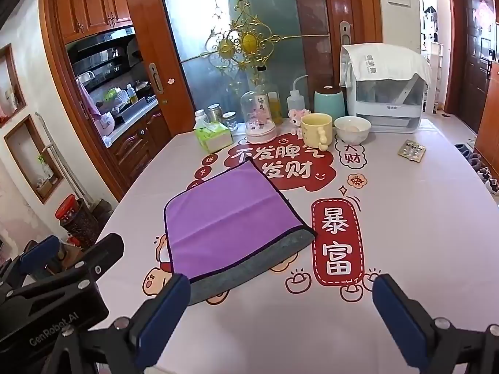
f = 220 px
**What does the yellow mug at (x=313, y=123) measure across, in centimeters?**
Close to 8.7 centimeters.

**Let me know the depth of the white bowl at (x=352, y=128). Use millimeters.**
Roughly 635 millimeters.

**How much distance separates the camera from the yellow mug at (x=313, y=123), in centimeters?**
Roughly 64.9 centimeters.

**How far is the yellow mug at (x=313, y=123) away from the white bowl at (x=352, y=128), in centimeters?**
Approximately 12.2 centimeters.

